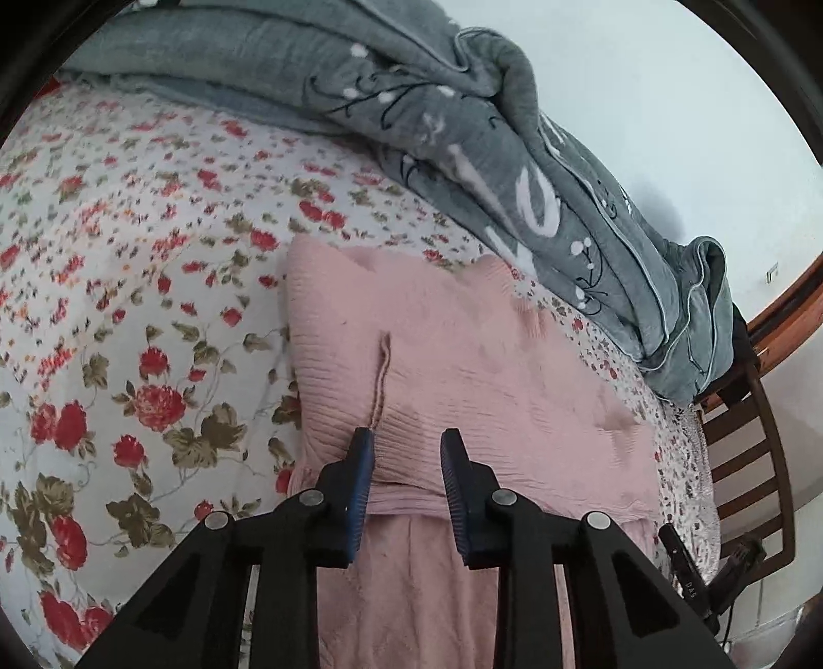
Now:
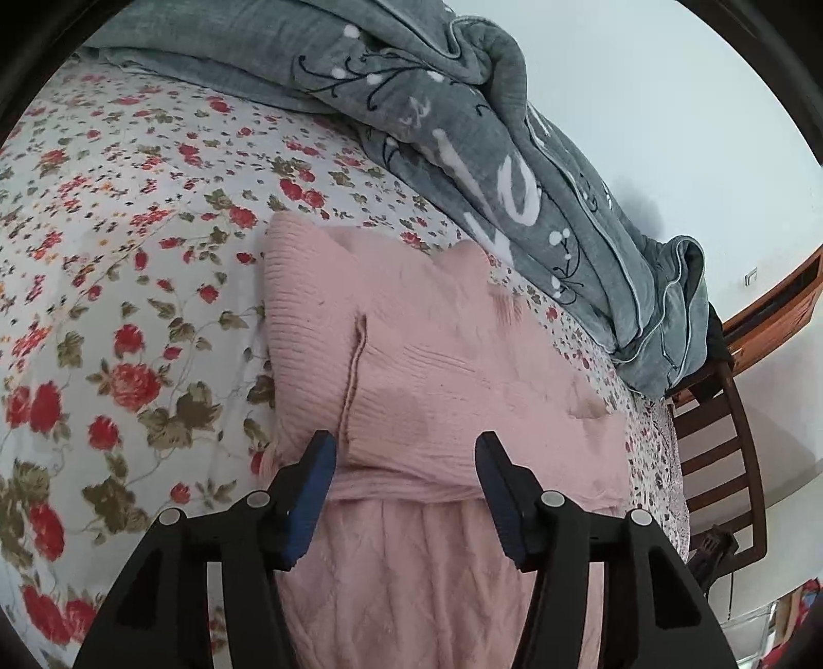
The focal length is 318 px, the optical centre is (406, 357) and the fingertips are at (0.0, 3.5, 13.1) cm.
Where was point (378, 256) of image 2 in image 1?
[400, 275]
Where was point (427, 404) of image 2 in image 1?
[452, 420]
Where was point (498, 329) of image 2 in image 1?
[523, 343]
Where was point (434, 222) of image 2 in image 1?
[455, 238]
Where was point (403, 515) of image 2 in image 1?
[428, 533]
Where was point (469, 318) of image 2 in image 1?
[493, 333]
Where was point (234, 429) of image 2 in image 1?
[259, 449]
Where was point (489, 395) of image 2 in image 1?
[515, 410]
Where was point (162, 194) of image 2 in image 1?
[182, 219]
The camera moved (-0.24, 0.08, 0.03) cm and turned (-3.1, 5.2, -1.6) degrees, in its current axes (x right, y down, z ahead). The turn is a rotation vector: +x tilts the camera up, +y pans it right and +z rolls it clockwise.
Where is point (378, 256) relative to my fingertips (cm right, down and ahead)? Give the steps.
Same point in image 1: (400, 275)
Lens distortion: small
With the camera's turn undone = (400, 275) rotated by (3.1, -5.2, 1.6) degrees = (373, 255)
Disparity in x = 373 − 378 = -5 px, too small to triangulate
Depth ≈ 21.1 cm
Right of the camera ≈ -1.9 cm
Down from the camera ≈ -7.0 cm
Offset = (right, down, depth) − fingertips = (-1.9, -7.0, 21.1) − (0.0, 3.5, 13.1) = (-1.9, -10.5, 8.0) cm
Would closing now pinch that exact spot? no
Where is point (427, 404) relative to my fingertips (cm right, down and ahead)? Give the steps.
Same point in image 1: (452, 420)
Lens distortion: small
With the camera's turn undone = (452, 420) rotated by (3.1, -5.2, 1.6) degrees = (421, 403)
Disparity in x = 421 − 427 = -6 px, too small to triangulate
Depth ≈ 15.9 cm
Right of the camera = (x − centre x) × depth / focal length = (427 − 406) × 15.9 / 318 = 1.1 cm
Down from the camera = (y − centre y) × depth / focal length = (404 − 357) × 15.9 / 318 = 2.4 cm
Offset = (right, down, depth) − fingertips = (1.1, 2.4, 15.9) − (0.0, 3.5, 13.1) = (1.1, -1.1, 2.8) cm
Would closing now pinch that exact spot? no
